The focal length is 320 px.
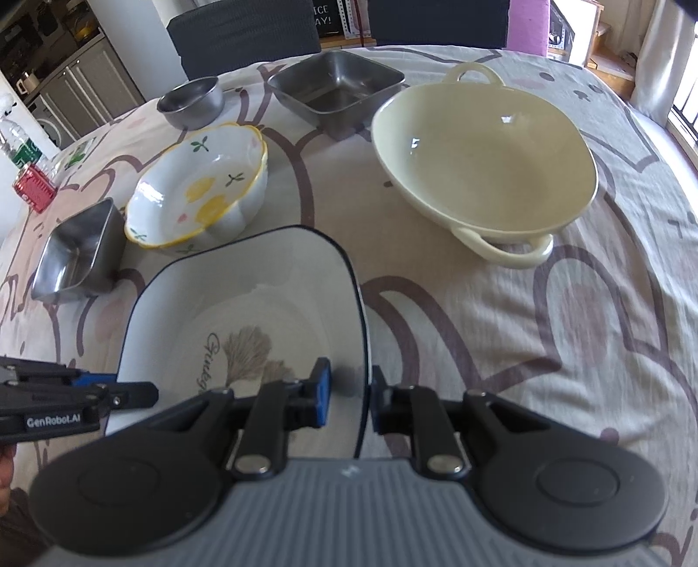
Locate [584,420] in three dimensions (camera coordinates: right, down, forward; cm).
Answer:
(15.4, 8.1, 15.9)

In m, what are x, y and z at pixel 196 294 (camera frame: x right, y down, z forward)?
(-0.098, -0.001, 0.195)

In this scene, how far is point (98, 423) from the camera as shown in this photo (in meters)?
0.13

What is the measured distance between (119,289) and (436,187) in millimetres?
312

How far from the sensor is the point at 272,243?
0.18 metres

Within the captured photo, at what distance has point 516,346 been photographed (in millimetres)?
189

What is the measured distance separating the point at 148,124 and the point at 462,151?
1.573ft

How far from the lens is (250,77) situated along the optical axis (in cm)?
38.5

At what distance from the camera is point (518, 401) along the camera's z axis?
0.571ft

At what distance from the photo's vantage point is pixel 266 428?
6.8cm

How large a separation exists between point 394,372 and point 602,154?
0.32 metres

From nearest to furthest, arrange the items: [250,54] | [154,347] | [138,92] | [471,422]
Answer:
[471,422], [154,347], [250,54], [138,92]

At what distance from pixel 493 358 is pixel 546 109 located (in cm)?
21.6

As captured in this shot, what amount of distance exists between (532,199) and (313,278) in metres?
0.19

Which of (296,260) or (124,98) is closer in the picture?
(296,260)

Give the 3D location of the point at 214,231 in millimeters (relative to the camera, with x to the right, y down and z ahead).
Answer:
(-99, -48, 222)

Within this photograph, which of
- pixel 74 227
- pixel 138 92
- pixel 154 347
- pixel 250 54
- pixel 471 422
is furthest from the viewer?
pixel 138 92

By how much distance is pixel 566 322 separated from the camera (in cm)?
18.9

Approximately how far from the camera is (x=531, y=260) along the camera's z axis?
0.15 m

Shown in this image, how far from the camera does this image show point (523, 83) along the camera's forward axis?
310mm

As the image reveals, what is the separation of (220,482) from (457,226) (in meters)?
0.17

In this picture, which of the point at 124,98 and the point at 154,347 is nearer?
the point at 154,347

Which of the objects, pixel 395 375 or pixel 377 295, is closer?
pixel 395 375
